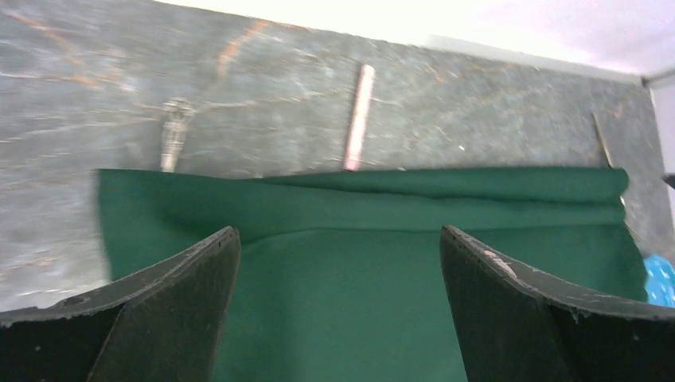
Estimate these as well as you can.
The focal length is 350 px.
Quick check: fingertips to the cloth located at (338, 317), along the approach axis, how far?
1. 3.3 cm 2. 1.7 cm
1
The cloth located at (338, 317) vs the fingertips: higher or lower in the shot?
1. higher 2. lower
2
